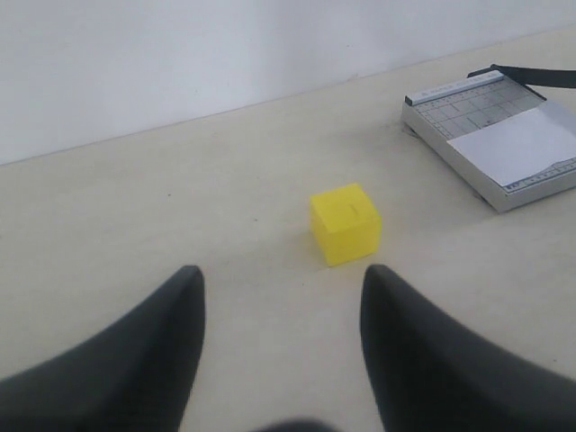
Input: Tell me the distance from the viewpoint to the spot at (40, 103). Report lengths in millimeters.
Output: About 627 mm
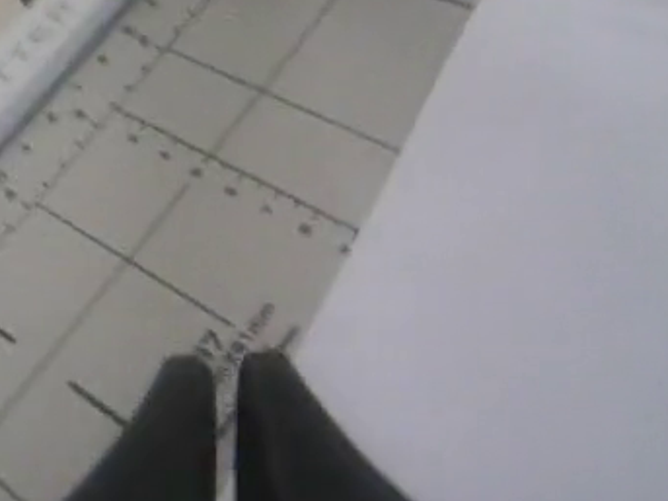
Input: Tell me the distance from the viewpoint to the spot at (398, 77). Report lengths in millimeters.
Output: About 208 mm
